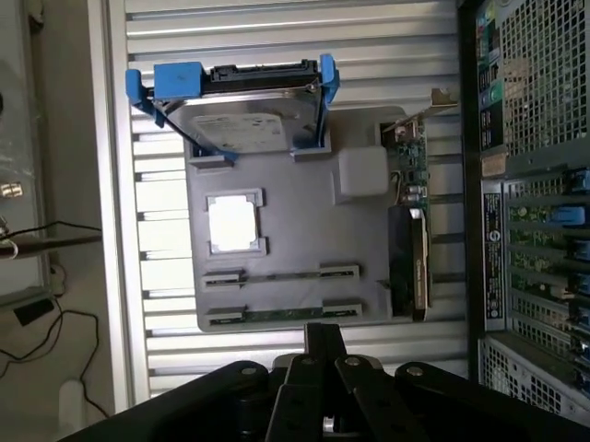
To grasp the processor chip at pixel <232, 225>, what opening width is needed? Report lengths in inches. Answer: 1.7 in
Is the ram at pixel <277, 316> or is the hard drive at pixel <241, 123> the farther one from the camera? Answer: The ram
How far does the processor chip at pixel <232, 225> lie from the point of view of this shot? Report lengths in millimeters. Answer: 342 mm
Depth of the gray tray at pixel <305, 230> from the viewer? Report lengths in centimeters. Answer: 35.3 cm
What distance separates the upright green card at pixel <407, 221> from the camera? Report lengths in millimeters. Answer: 284 mm
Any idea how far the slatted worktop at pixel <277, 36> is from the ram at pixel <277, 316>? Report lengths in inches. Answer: 10.9 in
